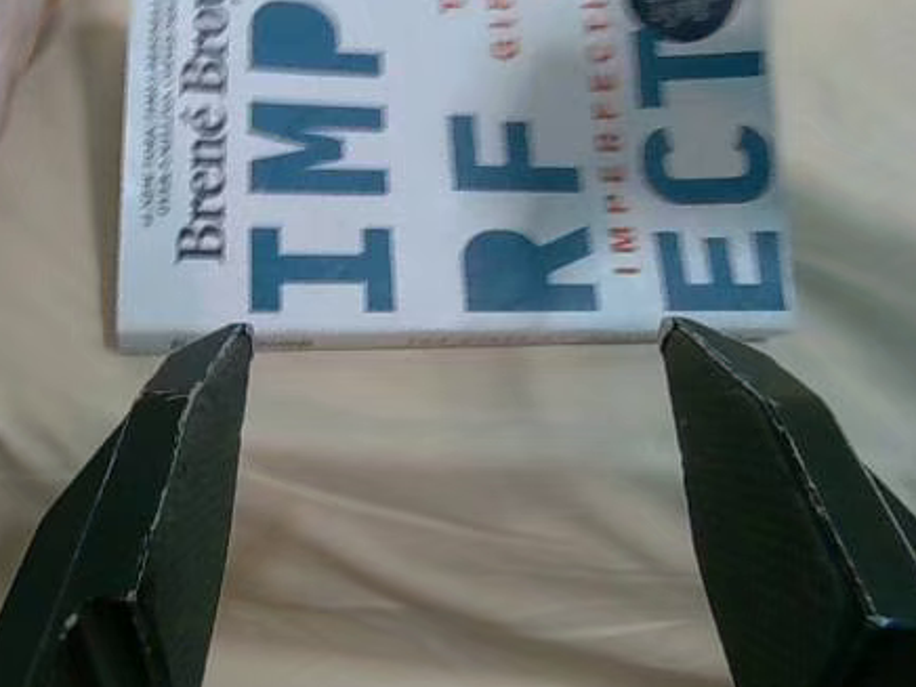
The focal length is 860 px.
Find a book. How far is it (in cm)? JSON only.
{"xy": [444, 127], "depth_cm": 24.7}
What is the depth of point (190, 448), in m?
0.09
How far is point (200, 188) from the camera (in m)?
0.23
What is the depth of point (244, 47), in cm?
24.2
